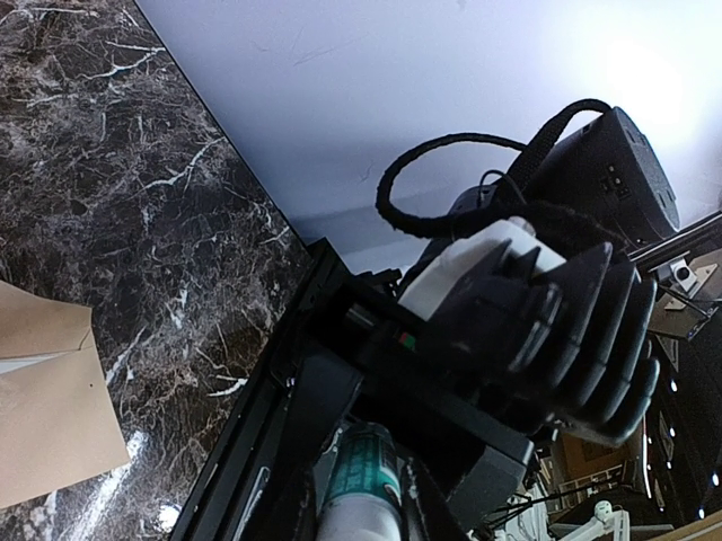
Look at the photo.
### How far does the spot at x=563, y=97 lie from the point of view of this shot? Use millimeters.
475 mm.

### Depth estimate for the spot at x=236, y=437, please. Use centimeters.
34.2 cm.

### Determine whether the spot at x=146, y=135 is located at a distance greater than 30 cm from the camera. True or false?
True.

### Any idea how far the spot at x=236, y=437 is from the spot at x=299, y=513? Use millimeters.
314 mm.

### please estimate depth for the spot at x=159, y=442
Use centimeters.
27.0 cm.

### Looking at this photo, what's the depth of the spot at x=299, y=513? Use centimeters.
6.7 cm.

